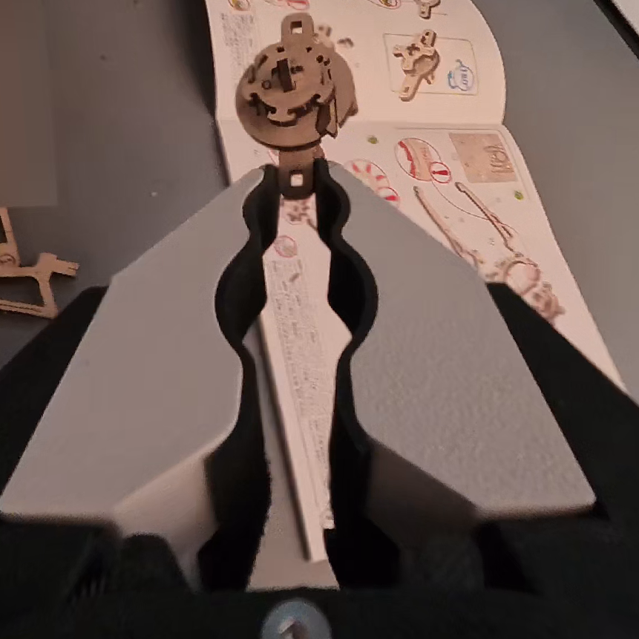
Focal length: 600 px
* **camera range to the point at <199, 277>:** 9.7 centimeters
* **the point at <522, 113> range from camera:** 28.7 centimeters
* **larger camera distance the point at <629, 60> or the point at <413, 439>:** the point at <629, 60>
